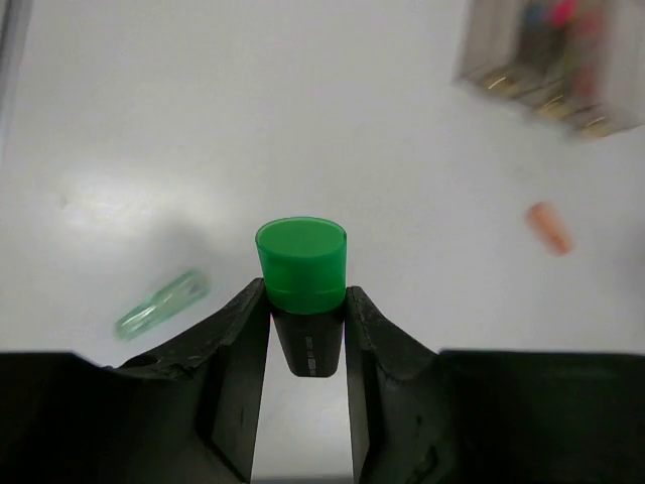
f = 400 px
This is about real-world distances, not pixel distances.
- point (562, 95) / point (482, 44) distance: 11 centimetres.
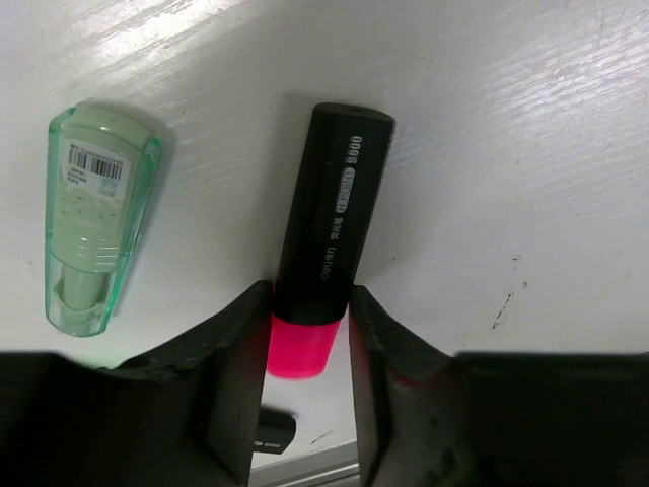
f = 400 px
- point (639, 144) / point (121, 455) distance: 16 centimetres.
